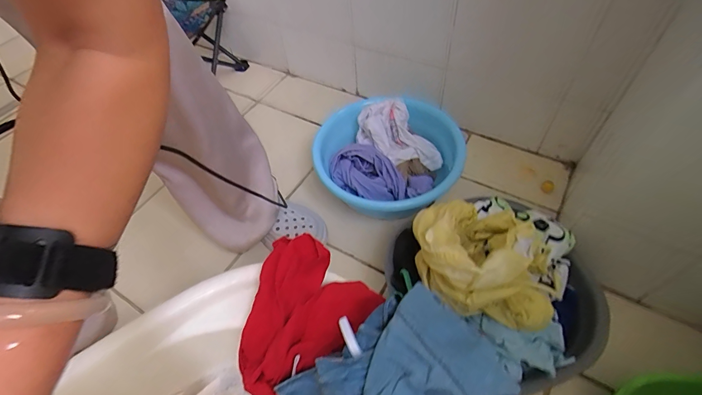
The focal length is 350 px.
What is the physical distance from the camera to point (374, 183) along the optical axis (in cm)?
73.0

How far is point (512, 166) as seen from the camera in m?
0.868

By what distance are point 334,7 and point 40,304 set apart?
0.880 metres

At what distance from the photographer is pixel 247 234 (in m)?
0.698

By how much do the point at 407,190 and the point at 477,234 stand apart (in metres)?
0.229

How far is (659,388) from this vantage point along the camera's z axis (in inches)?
18.56

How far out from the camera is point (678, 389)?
479 mm

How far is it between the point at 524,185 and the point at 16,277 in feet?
2.877

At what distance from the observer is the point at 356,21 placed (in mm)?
862

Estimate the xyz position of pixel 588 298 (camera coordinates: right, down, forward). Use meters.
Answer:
(0.358, 0.152, 0.523)

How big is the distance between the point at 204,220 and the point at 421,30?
0.616 meters

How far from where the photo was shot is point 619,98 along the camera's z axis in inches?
25.33

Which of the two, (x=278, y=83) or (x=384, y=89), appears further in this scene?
(x=278, y=83)

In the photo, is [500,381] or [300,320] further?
[300,320]

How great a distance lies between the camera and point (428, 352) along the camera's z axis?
0.286 meters

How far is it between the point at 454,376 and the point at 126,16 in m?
0.322

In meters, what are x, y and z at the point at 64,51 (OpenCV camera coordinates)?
(-0.160, -0.082, 0.194)

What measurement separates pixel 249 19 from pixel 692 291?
3.933ft

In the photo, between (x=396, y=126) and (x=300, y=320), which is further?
(x=396, y=126)

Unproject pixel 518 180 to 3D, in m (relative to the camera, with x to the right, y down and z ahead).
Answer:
(0.417, -0.041, 0.867)

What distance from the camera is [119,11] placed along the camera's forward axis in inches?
7.18

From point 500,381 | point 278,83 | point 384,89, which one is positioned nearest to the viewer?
point 500,381

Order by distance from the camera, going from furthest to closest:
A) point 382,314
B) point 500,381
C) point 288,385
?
point 288,385
point 382,314
point 500,381
